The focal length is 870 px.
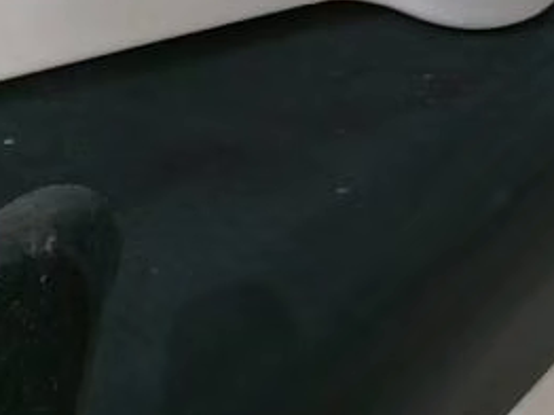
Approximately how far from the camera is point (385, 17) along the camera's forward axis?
0.221 meters

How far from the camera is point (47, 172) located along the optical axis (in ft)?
0.595

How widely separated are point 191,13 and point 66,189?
0.107 metres

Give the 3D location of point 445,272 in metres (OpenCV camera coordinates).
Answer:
(0.035, 0.014, 0.185)

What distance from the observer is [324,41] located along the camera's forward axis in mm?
214

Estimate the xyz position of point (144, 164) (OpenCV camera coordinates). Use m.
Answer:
(-0.028, -0.009, 0.186)

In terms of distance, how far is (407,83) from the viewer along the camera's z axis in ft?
0.686

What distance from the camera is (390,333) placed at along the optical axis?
0.177 meters

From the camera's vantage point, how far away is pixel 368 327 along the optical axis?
6.86 inches

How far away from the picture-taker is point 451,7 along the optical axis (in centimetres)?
21.3

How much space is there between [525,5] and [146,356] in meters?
0.130

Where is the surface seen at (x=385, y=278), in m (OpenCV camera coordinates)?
(0.022, 0.014, 0.179)

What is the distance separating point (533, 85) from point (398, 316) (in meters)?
0.074

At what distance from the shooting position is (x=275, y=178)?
0.188 meters

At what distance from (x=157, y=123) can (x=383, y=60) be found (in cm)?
5.9

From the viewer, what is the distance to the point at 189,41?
0.683 ft

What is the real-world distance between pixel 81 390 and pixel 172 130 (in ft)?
0.348

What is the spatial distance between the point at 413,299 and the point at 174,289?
1.91 inches
